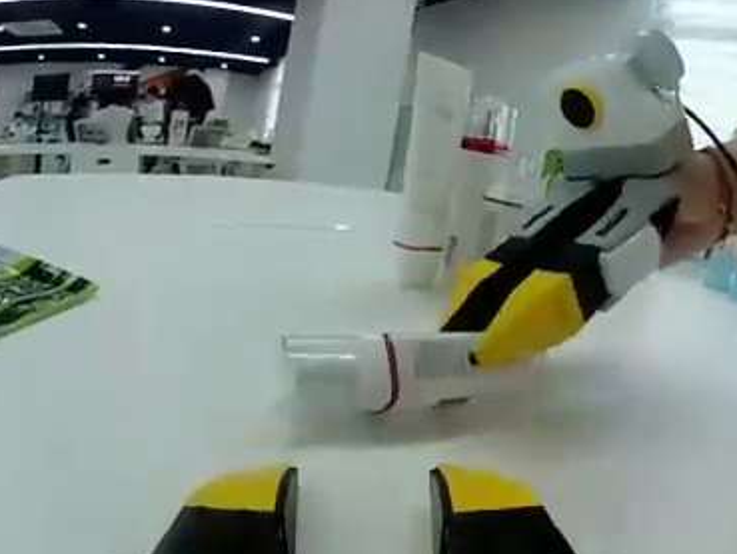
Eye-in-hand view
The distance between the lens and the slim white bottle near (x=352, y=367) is 14.5 centimeters.
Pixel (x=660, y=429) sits 17.2 centimeters from the camera.
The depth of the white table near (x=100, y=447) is 11.0 centimeters.
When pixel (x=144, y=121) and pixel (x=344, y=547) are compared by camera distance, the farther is pixel (x=144, y=121).
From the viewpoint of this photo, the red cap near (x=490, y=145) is 32.5 centimeters away.
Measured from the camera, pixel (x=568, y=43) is 222.4 centimeters away.
